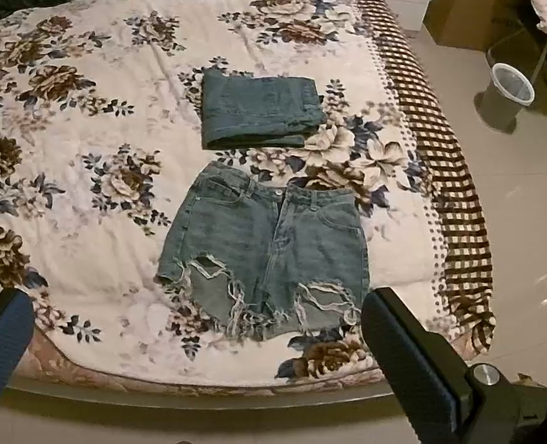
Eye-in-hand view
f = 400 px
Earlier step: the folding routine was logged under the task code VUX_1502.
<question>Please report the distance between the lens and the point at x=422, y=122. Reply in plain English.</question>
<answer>Roughly 102.0 cm from the viewpoint.</answer>
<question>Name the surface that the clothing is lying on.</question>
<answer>A floral-patterned bed cover</answer>
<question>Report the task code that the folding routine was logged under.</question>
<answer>The folding routine was logged under the task code VUX_1502.</answer>
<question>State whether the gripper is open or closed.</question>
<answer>Open</answer>
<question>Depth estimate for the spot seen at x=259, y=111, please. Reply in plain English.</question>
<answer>91.7 cm or so.</answer>
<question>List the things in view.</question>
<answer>Ripped denim shorts, a folded piece of denim, a floral cover with a checked edge, a small pale bin or cup-like container on the floor, a brown box-like object and the gripper's dark fingers are in view.</answer>
